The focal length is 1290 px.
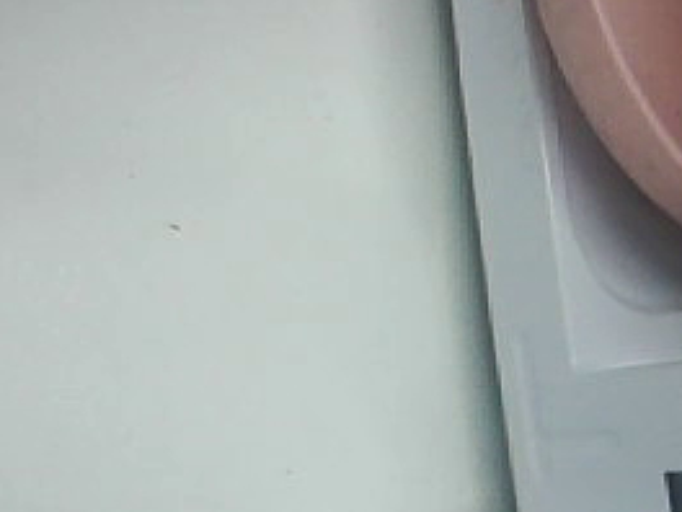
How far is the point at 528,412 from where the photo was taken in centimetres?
31.9

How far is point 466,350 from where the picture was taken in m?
0.368

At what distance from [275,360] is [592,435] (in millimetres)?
83

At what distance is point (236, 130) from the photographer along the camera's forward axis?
1.117 feet

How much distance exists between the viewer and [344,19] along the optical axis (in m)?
0.370

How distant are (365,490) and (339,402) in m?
0.024

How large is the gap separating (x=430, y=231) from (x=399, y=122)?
0.108 ft

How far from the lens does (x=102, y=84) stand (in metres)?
0.322

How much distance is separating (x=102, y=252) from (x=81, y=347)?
0.024 metres

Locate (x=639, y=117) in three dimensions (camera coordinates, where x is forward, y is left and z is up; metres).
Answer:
(0.317, -0.073, 0.034)

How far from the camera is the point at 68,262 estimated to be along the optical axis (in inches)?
12.05

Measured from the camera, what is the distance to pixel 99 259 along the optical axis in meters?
0.311

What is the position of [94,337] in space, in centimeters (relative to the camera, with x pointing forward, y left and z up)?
(30.5, 5.8, -1.9)

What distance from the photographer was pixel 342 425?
33.7cm

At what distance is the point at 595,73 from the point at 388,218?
72 mm

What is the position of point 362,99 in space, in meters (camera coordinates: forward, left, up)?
(0.367, -0.006, 0.044)

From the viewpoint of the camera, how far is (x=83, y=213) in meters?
0.312
